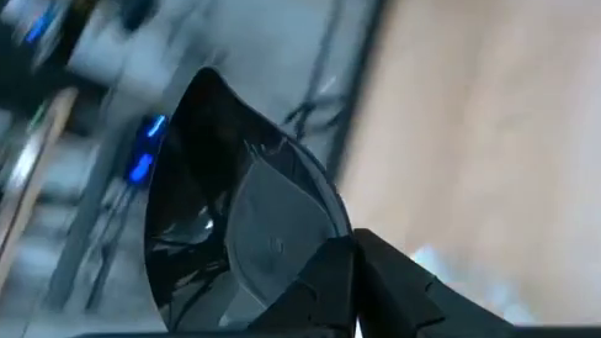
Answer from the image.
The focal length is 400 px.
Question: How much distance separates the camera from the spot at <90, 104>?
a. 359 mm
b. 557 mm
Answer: b

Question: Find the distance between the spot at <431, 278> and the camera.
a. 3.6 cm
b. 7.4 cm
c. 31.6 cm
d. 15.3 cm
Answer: b

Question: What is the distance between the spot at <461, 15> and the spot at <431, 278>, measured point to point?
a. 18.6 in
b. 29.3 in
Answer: a

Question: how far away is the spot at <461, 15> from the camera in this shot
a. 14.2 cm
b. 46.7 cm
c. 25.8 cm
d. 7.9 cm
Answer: b

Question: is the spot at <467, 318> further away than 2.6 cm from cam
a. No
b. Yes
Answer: b

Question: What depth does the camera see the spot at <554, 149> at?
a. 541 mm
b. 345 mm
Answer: b

